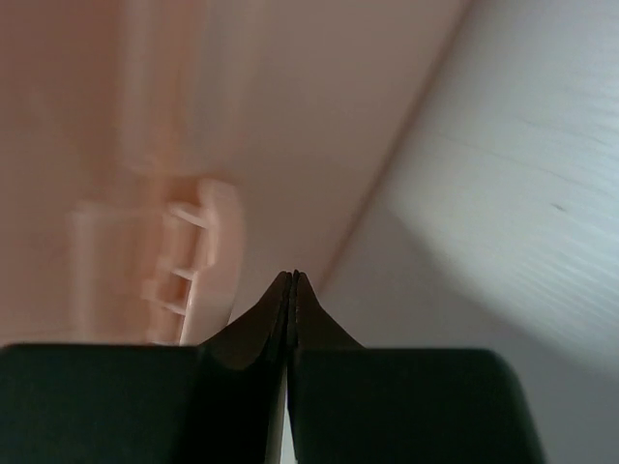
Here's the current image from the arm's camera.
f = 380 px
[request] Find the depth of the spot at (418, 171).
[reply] 17.1 centimetres
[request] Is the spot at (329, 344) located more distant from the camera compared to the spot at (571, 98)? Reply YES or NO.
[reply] NO
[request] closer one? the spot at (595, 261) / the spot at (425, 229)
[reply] the spot at (595, 261)
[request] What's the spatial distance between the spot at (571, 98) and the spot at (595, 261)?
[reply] 5.2 centimetres
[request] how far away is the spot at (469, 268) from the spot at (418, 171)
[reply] 4.8 centimetres
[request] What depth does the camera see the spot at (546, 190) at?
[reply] 12.7 centimetres
